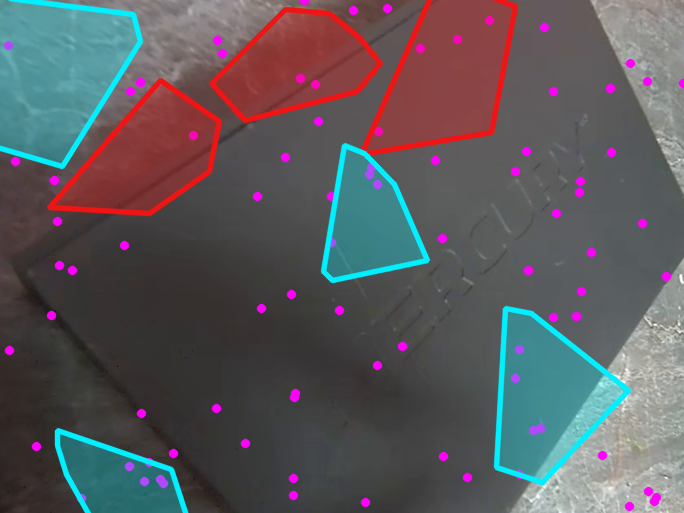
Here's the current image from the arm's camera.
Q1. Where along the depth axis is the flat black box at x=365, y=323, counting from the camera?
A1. The camera sees the flat black box at x=365, y=323 at a depth of 116 millimeters.

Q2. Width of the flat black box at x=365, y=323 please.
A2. Edge to edge, the flat black box at x=365, y=323 spans 100 millimeters.

